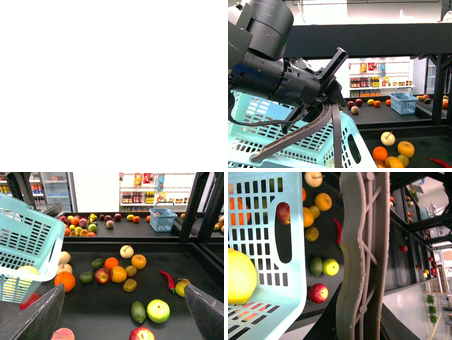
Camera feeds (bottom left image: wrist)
### For the shelf at pixel (105, 319) and the spot at (182, 237), whose distance to the camera is larger?
the spot at (182, 237)

### Does the gap between the lens and the spot at (39, 222) exceed 77 centimetres? True or false?
false

### Which lies at a shorter distance from the camera: the spot at (216, 237) or the spot at (5, 236)?
the spot at (5, 236)

### Okay, the spot at (169, 327) versus the spot at (159, 286): which one's closer to the camera?
the spot at (169, 327)

### Estimate the distance that separates the shelf at pixel (105, 319) and the spot at (169, 327). A rough figure will do. Say it as you would aloud.
twenty-four centimetres

